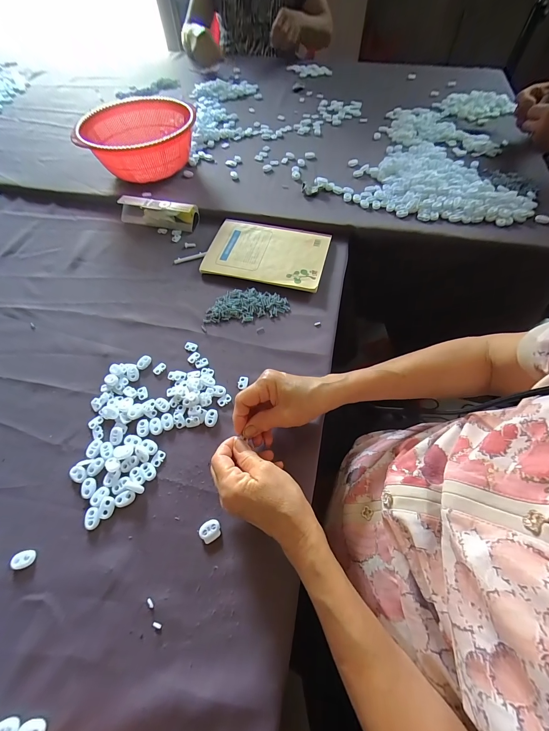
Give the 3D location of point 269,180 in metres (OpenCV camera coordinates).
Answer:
(-0.013, -0.412, 0.639)

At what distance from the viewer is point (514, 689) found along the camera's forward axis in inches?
6.03

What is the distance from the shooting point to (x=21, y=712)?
24.9 cm

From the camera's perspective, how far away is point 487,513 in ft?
0.657

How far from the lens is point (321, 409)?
1.033 feet

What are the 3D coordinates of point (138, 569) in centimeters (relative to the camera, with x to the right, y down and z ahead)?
(-14.2, 21.3, 29.6)

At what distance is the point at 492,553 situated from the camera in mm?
179

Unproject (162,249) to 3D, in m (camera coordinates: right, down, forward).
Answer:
(-0.214, -0.220, 0.545)

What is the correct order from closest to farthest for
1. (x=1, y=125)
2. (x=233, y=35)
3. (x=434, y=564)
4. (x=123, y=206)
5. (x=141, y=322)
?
(x=434, y=564) → (x=141, y=322) → (x=123, y=206) → (x=1, y=125) → (x=233, y=35)

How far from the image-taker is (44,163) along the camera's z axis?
28.01 inches

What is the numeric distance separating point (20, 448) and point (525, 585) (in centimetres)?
51.0

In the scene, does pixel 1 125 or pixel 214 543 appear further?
pixel 1 125

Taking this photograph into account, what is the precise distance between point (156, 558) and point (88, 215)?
0.669m

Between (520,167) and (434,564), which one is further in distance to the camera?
(520,167)

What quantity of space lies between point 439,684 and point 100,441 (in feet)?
1.335

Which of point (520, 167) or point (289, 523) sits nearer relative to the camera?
point (289, 523)

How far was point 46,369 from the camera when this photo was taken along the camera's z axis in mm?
423

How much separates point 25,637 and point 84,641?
0.060m

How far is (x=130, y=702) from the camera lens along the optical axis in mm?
247

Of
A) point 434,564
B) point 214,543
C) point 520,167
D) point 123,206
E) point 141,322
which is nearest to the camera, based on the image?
point 434,564

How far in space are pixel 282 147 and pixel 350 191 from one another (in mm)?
241

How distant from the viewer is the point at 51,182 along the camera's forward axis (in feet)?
2.203

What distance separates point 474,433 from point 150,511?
0.348 meters
